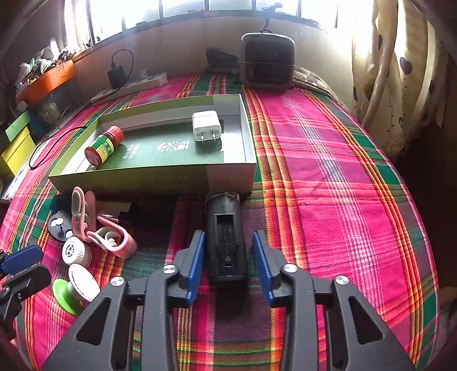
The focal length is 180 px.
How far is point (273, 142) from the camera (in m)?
0.20
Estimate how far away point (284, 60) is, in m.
0.27
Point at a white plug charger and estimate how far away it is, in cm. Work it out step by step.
Position in the image: (207, 128)
Edges: (192, 127), (220, 124)
Size in pixels = sqrt((220 - 192)^2 + (127 - 124)^2) = 28 px
Actual size ≈ 3.2 cm
Depth = focal length * actual size / size in pixels = 180 * 3.2 / 28 = 20.6 cm
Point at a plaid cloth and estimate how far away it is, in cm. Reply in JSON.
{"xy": [329, 200], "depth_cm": 14.7}
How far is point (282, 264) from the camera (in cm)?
8.4
